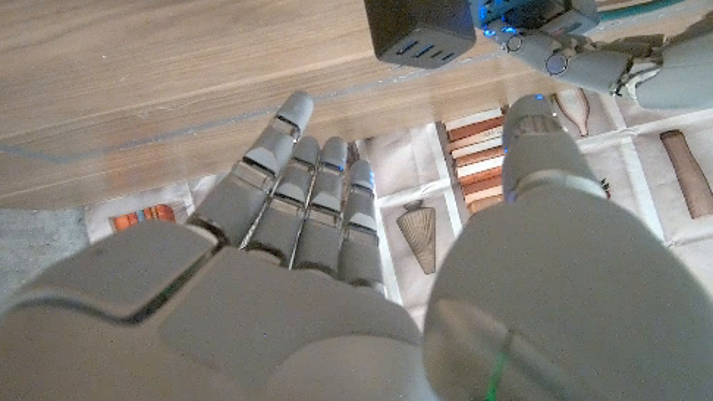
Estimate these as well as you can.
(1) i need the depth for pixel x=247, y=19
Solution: 22.4 centimeters
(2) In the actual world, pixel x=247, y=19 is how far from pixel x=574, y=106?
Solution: 67.9 centimeters
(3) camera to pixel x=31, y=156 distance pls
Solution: 35.0 centimeters
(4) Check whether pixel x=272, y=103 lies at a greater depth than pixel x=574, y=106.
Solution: No
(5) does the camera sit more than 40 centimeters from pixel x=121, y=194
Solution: Yes
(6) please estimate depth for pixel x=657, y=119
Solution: 66.3 centimeters
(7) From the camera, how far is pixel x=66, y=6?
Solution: 17.4 centimeters
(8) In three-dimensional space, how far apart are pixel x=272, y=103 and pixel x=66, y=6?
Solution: 21.2 centimeters
